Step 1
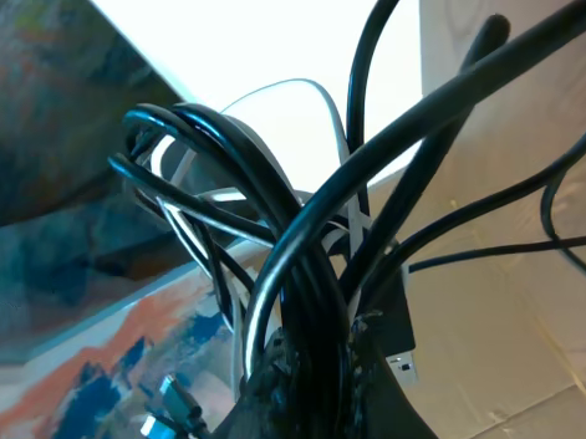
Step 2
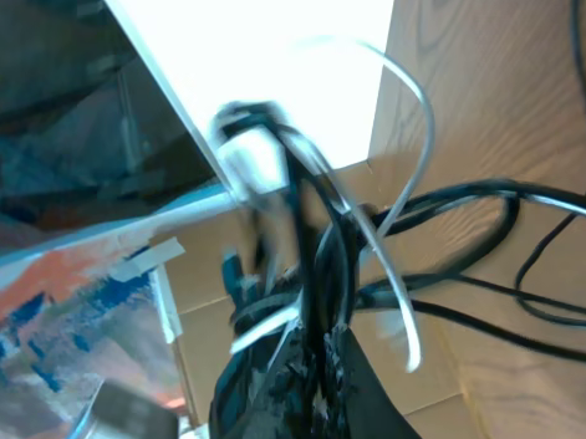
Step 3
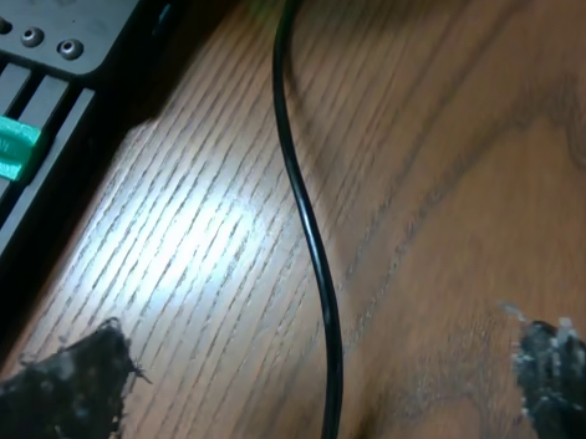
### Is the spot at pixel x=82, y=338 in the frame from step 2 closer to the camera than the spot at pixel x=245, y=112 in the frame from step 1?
no

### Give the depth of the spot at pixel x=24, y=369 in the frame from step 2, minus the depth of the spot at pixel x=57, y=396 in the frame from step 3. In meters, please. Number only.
0.918

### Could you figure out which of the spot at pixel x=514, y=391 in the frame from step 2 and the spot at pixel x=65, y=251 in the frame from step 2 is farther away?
spot at pixel x=65, y=251 in the frame from step 2

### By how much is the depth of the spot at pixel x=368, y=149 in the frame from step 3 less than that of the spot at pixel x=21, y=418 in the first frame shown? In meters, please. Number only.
0.998

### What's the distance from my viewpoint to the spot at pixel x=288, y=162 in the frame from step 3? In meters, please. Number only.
0.160

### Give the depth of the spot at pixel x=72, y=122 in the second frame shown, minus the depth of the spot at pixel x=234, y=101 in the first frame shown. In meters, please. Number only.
0.588

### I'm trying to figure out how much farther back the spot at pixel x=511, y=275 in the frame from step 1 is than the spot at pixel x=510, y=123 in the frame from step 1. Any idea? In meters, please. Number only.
0.338

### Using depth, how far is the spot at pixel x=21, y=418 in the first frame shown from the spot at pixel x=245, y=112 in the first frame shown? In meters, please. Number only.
1.122

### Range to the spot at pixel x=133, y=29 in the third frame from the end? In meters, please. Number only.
0.461

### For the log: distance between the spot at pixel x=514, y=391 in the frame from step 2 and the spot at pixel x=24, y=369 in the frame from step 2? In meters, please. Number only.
1.065

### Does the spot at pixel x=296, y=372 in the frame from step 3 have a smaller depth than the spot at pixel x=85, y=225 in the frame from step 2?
yes

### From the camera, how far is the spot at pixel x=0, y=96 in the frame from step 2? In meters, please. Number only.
1.248

